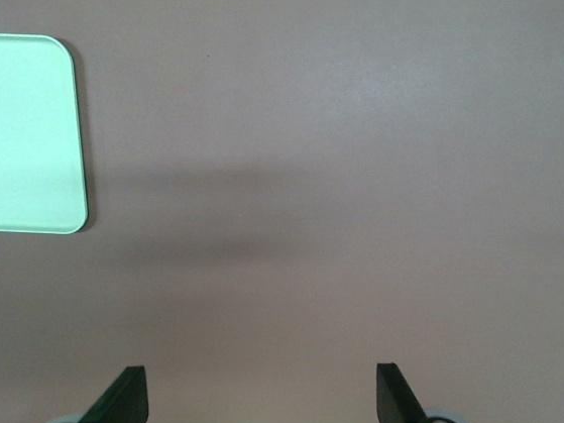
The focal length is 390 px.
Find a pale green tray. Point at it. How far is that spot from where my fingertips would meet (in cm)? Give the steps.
Where the fingertips would meet: pixel (262, 369), depth ≈ 16.4 cm
Pale green tray: pixel (24, 186), depth ≈ 56.3 cm
Ahead = object depth - fingertip depth = 56.3 - 16.4 = 39.9 cm
Right of the fingertips ≈ -37.3 cm
Down from the fingertips ≈ -12.0 cm
Total distance = sqrt(ahead^2 + right^2 + down^2) = sqrt(39.9^2 + (-37.3)^2 + (-12.0)^2) = 55.9 cm
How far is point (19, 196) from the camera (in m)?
0.57
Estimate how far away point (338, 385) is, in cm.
63.0
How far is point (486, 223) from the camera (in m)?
0.55
